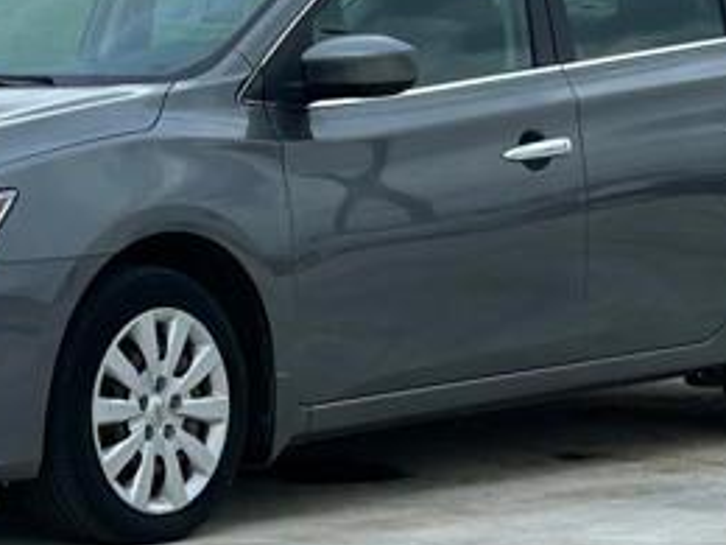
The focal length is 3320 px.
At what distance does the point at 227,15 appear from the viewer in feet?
28.5

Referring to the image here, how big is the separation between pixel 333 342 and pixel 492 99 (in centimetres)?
92

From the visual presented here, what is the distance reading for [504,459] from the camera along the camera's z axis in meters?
9.65

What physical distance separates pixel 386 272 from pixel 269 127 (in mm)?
522

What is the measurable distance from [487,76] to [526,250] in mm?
486

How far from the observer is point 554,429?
10.2 m

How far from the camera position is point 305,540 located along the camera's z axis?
832 cm

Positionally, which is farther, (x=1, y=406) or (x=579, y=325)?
(x=579, y=325)

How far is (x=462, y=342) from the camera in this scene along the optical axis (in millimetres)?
8901

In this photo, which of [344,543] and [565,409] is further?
[565,409]

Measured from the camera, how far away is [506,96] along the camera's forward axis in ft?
29.8

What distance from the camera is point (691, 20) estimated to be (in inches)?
387

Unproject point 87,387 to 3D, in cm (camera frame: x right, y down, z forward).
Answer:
(-66, 28, 797)

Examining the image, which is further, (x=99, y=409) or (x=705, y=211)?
(x=705, y=211)

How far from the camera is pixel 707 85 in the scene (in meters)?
9.68

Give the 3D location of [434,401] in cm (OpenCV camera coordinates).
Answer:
(19, 34, 889)

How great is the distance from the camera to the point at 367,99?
871cm

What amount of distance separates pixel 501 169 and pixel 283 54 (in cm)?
76

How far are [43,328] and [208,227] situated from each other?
0.56 metres

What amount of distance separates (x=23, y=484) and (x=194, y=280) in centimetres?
68

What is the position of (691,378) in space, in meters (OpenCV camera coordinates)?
(0.98, 0.32, 10.01)
